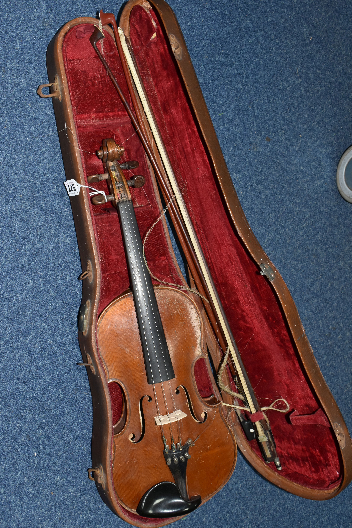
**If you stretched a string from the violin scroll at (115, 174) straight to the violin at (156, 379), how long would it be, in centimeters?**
31

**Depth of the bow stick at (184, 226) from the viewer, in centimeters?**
82

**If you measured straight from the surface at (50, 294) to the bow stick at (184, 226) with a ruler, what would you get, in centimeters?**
26

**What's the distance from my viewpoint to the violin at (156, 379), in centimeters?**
77

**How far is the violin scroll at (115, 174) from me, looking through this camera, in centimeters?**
77

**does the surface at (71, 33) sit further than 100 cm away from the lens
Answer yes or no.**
No

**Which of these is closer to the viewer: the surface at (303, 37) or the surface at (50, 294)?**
surface at (50, 294)

